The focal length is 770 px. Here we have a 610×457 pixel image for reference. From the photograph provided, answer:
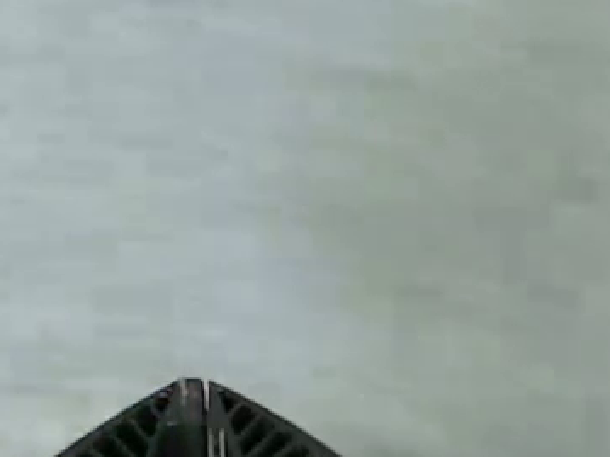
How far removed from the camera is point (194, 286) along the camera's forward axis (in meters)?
0.189

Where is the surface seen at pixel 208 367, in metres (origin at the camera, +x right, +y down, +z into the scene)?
(-0.024, 0.035, 0.190)

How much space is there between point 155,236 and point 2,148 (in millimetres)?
42

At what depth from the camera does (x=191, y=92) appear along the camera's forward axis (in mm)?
189

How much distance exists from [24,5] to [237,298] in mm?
86

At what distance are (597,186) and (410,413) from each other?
0.074 metres

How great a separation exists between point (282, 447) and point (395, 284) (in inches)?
3.62

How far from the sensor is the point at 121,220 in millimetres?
186

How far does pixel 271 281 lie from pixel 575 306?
0.077 metres

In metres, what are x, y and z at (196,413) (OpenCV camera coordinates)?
(-0.017, 0.029, 0.117)

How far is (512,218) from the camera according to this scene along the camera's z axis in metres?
0.200

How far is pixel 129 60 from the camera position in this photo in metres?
0.187

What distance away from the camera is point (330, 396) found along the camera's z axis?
19.4 centimetres

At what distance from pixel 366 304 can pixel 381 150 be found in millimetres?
39

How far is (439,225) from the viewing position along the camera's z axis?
19.7cm

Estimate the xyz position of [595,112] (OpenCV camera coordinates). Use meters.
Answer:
(0.072, -0.028, 0.202)

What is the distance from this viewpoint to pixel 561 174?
20.2 cm

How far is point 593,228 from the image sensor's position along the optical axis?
20.3 cm
